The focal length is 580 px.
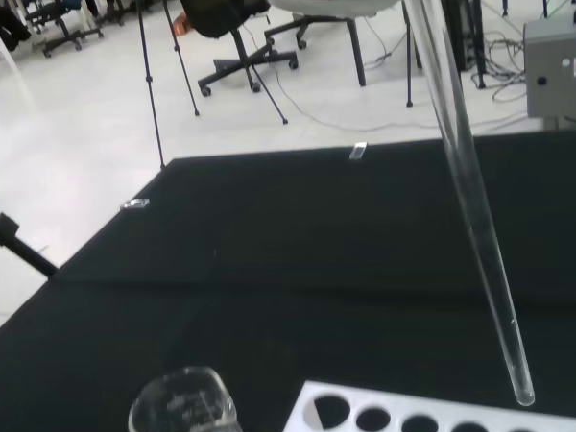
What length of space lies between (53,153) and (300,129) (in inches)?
62.35

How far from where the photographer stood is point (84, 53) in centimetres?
559.8

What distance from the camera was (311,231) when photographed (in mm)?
722

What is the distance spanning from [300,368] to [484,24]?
3.48 meters

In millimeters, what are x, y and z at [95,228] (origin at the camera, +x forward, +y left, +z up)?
(2527, 827, -56)

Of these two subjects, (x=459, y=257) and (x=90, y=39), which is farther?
(x=90, y=39)

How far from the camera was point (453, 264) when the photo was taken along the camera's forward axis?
603mm

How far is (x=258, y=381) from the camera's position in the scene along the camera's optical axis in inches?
20.96

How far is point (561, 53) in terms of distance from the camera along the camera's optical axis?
6.689ft

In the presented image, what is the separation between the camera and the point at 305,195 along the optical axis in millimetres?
806

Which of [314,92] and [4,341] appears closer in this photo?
[4,341]

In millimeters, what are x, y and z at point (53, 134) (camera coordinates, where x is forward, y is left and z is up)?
(3777, 1500, 519)

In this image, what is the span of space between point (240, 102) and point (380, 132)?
43.11 inches

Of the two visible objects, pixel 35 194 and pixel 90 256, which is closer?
pixel 90 256

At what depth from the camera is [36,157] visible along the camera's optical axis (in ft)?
11.43

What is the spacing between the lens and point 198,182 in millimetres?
926

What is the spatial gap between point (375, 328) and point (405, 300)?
4.6cm

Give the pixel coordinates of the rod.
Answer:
(468, 203)
